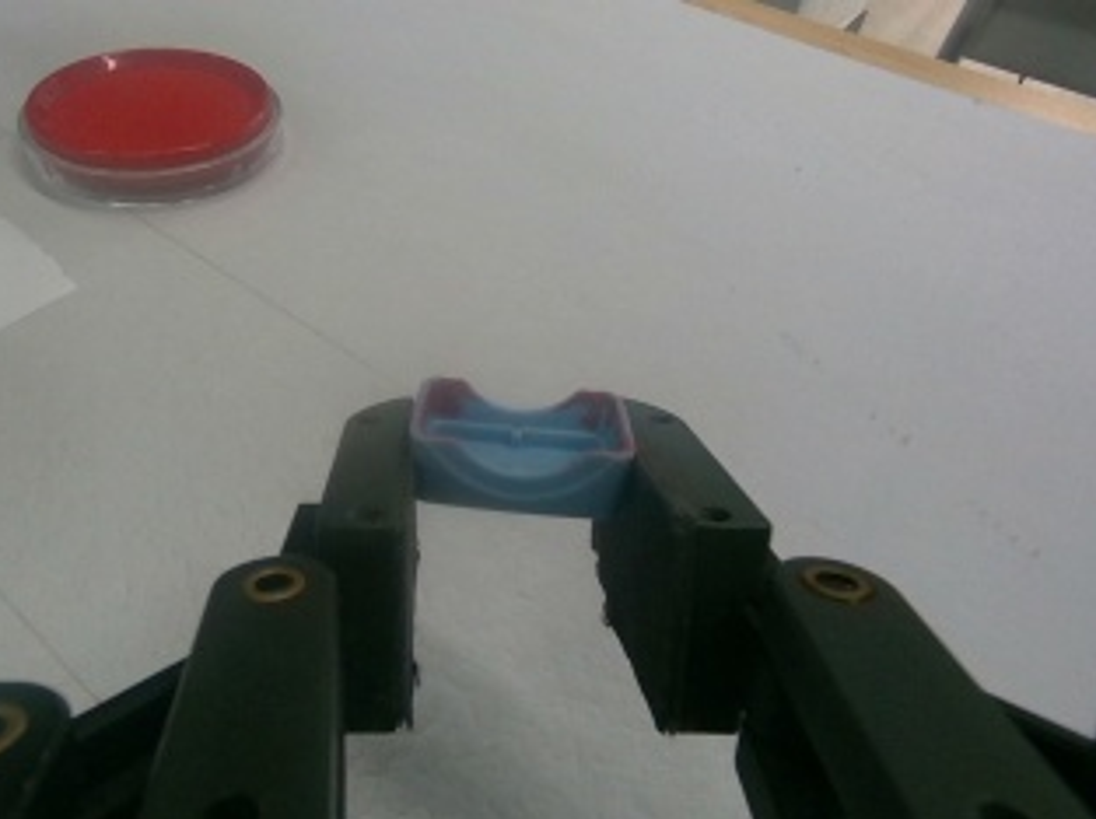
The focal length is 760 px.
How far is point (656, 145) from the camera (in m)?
0.274
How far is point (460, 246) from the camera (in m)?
0.224
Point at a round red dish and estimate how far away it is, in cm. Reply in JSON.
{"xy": [145, 120], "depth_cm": 23.4}
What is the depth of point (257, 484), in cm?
16.1
